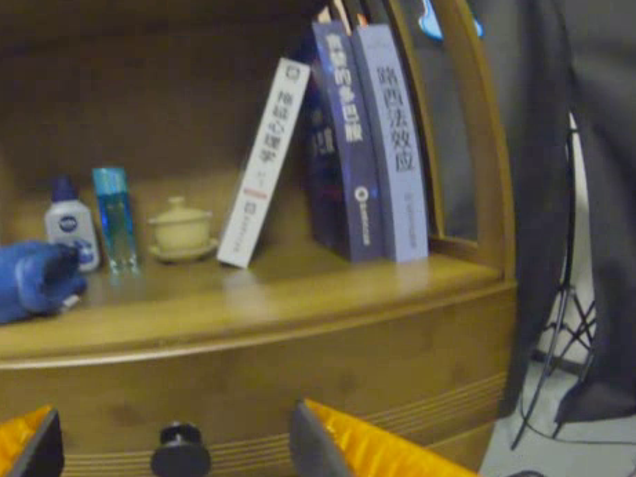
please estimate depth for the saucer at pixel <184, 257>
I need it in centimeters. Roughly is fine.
52 cm.
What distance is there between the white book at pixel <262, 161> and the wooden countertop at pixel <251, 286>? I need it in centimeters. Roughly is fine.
16 cm.
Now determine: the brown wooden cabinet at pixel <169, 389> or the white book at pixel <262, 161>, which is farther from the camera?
The white book.
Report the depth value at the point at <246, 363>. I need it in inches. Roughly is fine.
11 in.
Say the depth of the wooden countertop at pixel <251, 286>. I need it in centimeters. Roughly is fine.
39 cm.
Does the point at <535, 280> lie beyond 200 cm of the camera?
No.
